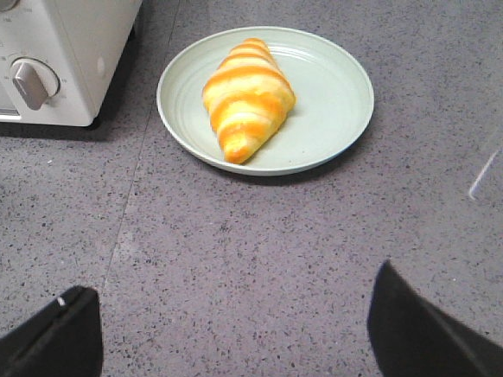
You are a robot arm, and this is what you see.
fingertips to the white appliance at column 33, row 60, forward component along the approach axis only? 23.2 cm from the fingertips.
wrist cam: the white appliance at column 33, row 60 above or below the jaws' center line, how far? Move 5.4 cm up.
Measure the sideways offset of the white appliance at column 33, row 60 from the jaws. Maybe 14.5 cm left.
